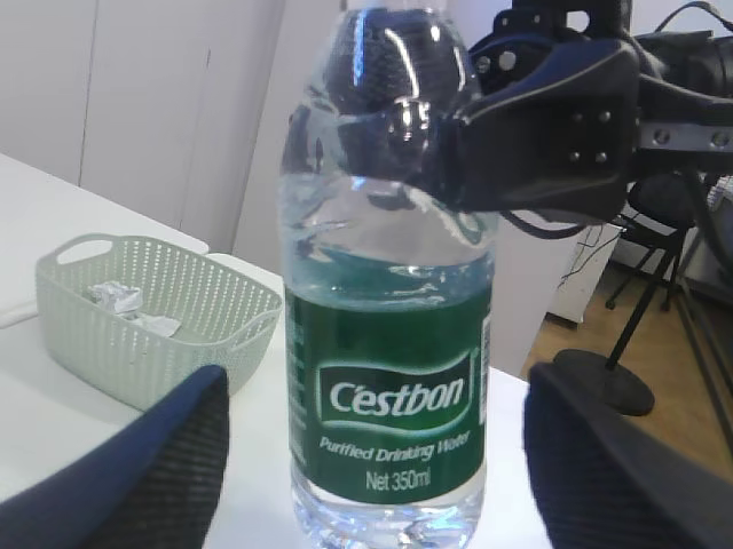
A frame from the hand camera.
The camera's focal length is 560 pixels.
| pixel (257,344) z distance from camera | 21.3 inches. |
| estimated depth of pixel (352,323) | 7.0 inches. |
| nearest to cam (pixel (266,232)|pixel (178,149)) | Pixel (178,149). |
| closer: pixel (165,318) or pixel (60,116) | Pixel (165,318). |
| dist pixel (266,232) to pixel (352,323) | 79.8 inches. |
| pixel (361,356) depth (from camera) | 7.1 inches. |
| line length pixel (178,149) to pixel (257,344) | 53.4 inches. |
